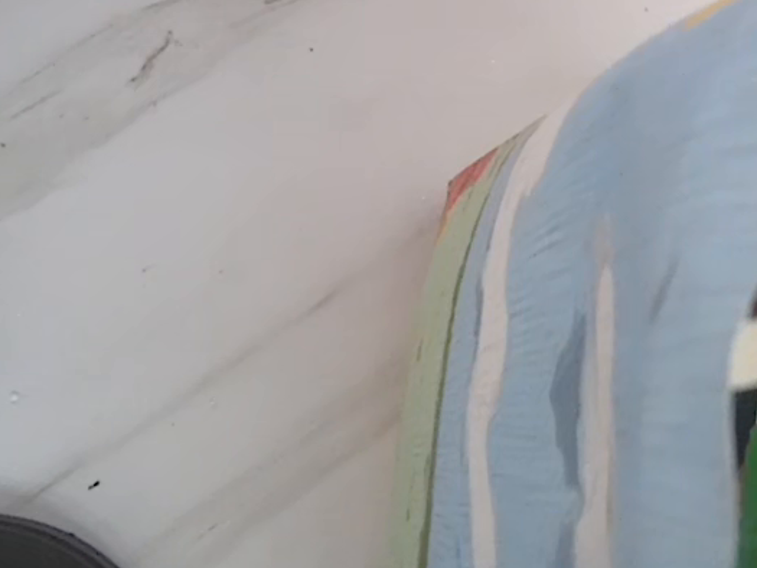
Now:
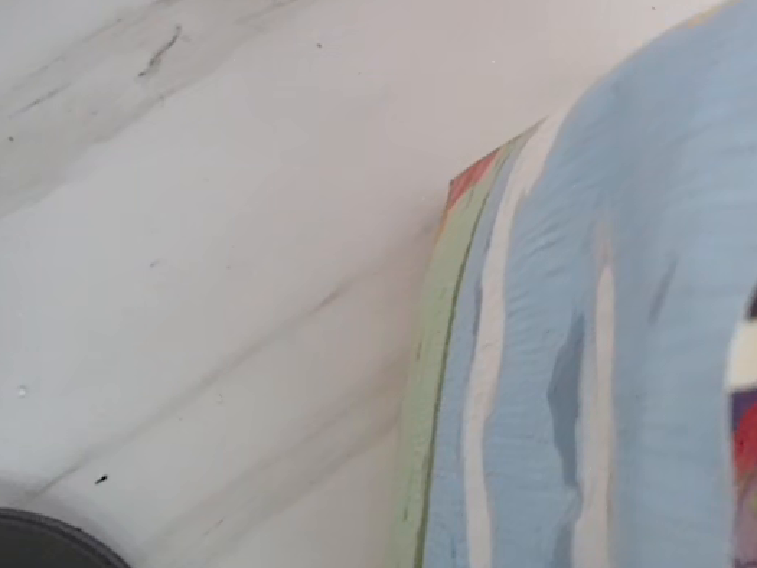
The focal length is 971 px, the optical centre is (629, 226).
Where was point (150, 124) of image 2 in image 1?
[142, 129]
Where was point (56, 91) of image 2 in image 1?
[48, 97]
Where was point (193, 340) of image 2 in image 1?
[186, 345]
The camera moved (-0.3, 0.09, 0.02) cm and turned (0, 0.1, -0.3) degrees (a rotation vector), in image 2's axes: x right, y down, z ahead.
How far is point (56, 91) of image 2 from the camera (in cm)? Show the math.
Match in image 1: (48, 97)
Lens distortion: small, but non-square pixels can throw off triangulation
Depth by eye ≈ 30.4 cm
